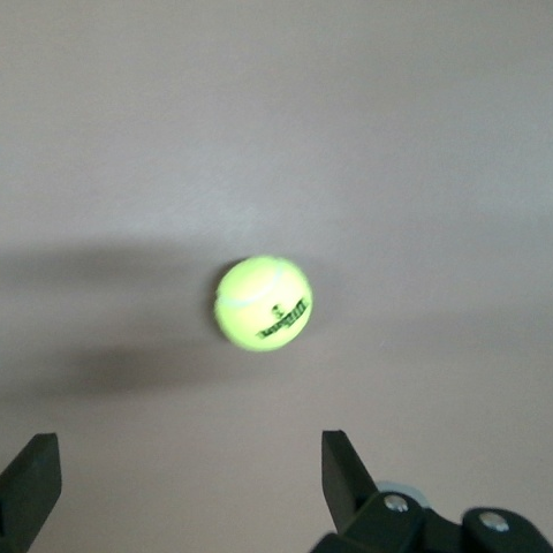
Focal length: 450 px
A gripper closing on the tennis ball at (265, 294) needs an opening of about 6.8 centimeters.
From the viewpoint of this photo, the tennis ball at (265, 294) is 30.5 centimeters away.
